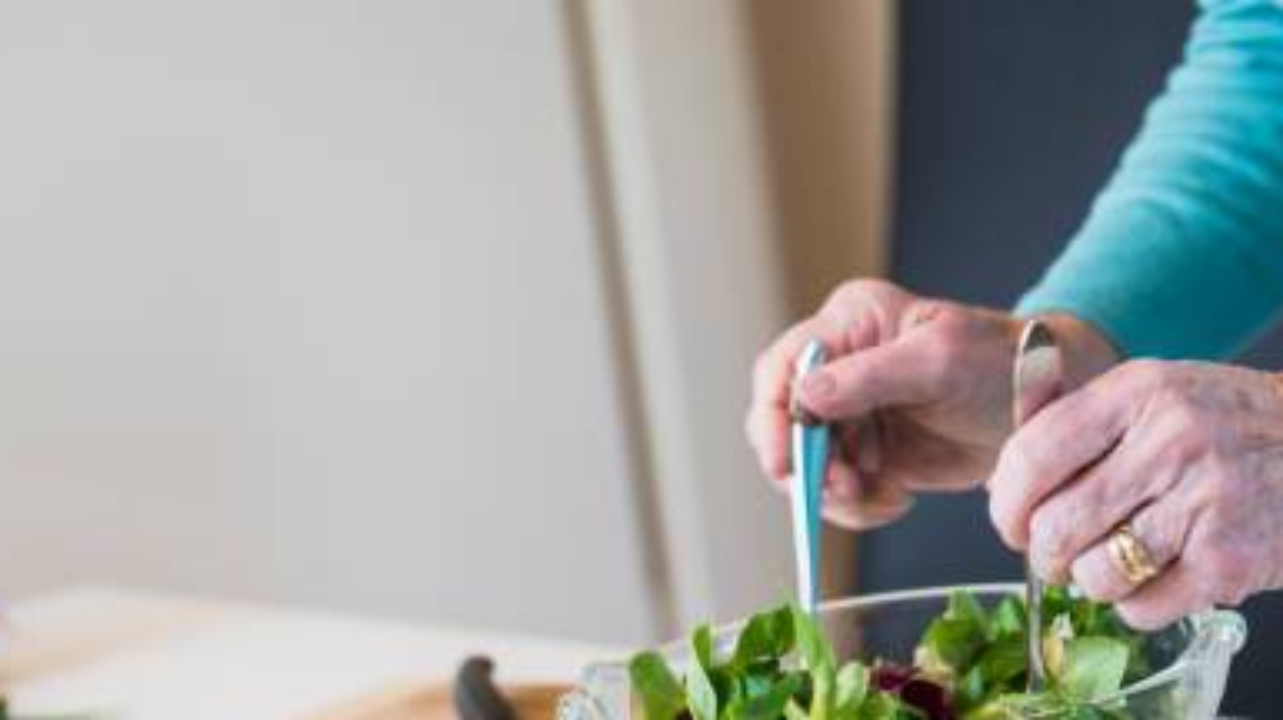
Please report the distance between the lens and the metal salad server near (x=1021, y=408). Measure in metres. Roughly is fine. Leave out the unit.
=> 1.4
